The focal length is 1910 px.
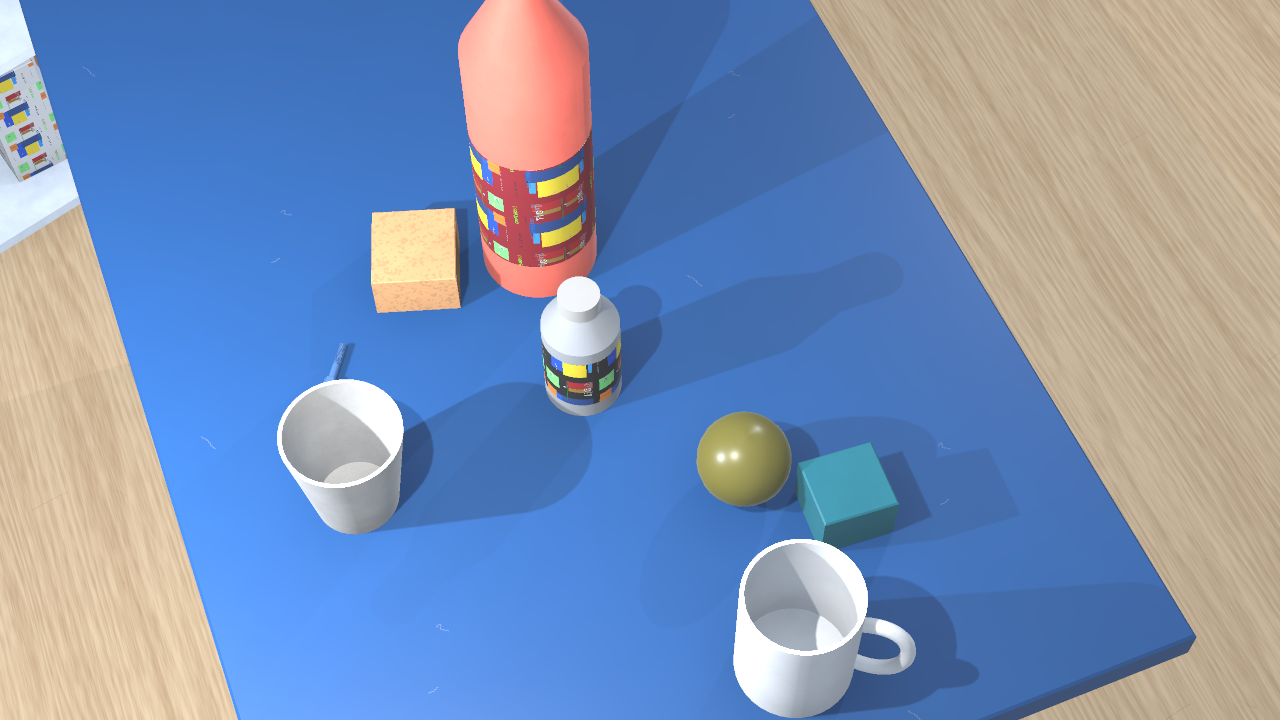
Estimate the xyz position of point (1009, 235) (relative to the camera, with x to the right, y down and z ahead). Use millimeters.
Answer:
(468, -158, 2424)

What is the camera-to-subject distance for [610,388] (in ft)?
4.54

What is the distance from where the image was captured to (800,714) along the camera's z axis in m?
1.27

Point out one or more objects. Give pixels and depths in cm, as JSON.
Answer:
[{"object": "mug", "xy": [806, 616], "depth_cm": 130.9}, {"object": "bolt", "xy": [336, 363], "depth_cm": 141.8}]

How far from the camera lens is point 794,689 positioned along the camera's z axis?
1233 millimetres

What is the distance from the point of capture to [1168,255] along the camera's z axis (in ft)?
7.89

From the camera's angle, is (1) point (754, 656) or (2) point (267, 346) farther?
(2) point (267, 346)

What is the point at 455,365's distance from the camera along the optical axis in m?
1.43

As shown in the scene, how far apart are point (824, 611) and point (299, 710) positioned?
35.9cm

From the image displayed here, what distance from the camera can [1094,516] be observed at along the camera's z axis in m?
1.35

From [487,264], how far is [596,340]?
0.553 ft

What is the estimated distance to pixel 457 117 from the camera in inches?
61.20

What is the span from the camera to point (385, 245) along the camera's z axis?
56.54 inches

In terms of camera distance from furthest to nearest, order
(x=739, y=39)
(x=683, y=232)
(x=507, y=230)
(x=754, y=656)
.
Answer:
(x=739, y=39) → (x=683, y=232) → (x=507, y=230) → (x=754, y=656)

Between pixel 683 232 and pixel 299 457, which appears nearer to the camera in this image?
pixel 299 457

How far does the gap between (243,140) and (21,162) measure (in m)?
1.01

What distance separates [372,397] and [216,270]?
233 mm

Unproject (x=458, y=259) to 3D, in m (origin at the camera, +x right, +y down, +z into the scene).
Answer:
(-0.139, -0.077, 1.462)
